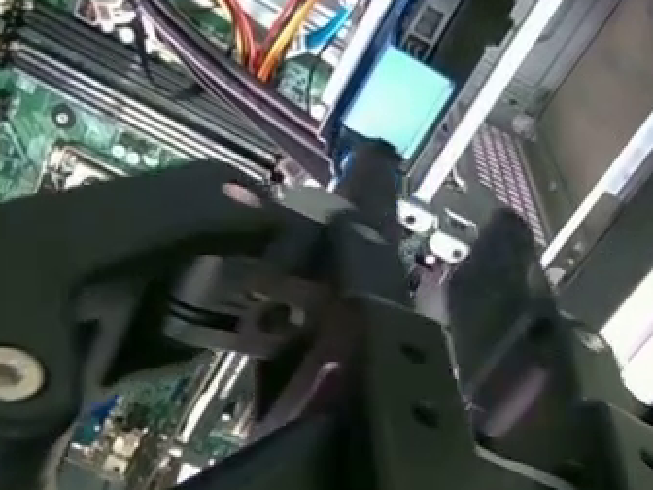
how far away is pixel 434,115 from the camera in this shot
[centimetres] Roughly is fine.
~21 cm
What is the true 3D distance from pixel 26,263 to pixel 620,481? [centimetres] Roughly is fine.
~7 cm
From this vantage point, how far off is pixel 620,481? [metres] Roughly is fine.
~0.08 m
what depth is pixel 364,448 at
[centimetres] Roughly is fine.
~8 cm
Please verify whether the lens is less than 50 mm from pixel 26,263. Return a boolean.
false
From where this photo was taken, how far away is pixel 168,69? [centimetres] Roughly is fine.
~35 cm
